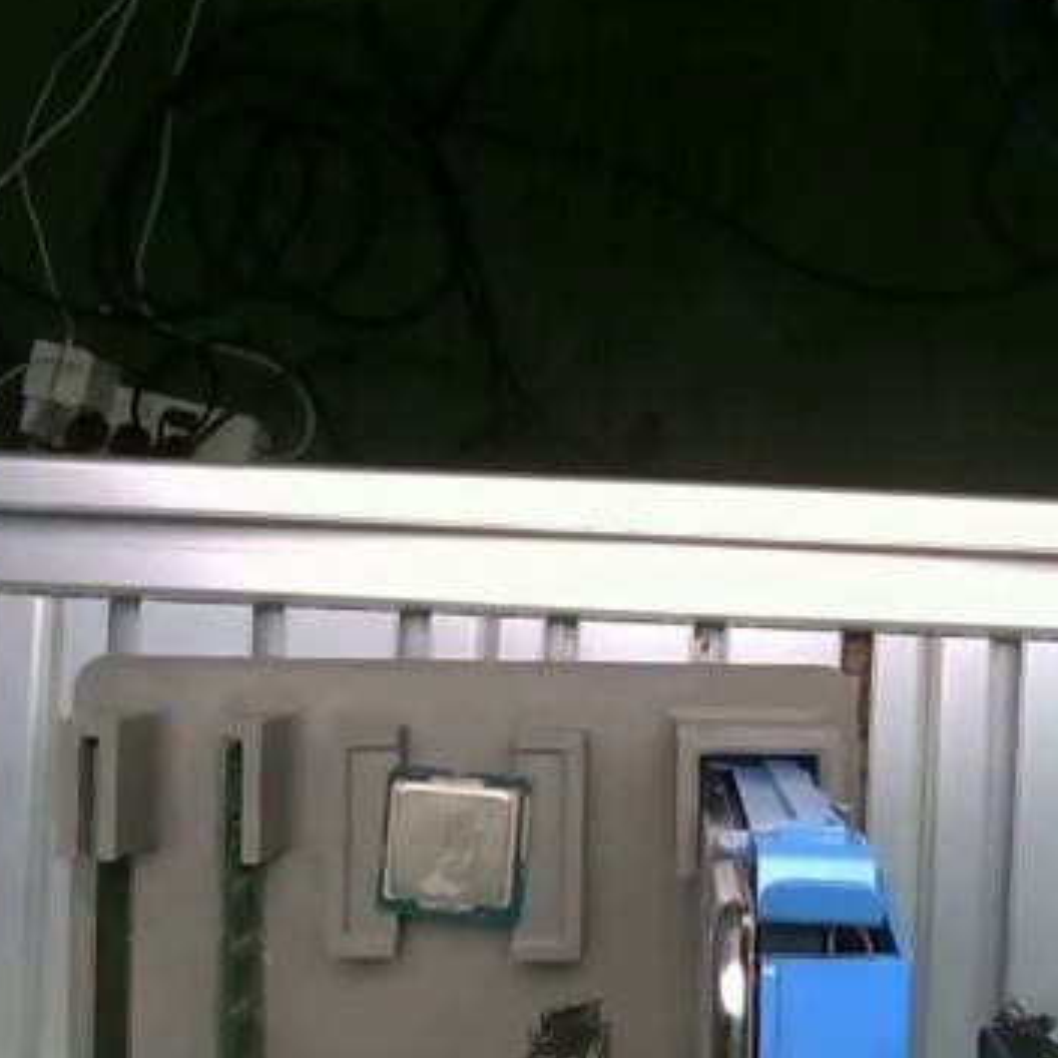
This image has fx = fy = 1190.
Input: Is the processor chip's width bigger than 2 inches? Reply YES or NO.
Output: NO
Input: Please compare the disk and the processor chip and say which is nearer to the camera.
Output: disk
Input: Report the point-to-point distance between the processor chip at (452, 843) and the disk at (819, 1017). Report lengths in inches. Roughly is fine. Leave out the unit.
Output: 6
